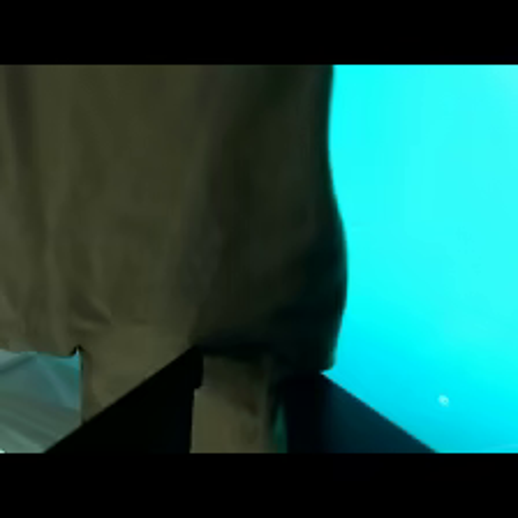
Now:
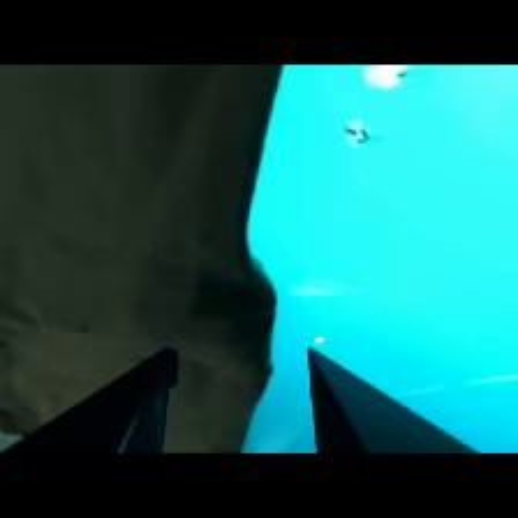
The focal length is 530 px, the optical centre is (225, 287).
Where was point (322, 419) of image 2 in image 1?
on the gripper
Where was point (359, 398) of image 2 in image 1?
on the gripper
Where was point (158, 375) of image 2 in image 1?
on the gripper
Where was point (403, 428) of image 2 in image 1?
on the gripper
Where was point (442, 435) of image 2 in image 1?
on the gripper
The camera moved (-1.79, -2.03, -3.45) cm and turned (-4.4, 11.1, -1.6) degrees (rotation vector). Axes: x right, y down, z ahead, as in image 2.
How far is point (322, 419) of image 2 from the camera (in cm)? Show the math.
Match in image 1: it moves with the camera, so can't triangulate
Estimated depth ~ 14.8 cm
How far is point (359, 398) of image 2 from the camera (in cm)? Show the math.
Match in image 1: it moves with the camera, so can't triangulate
Estimated depth ~ 12.8 cm
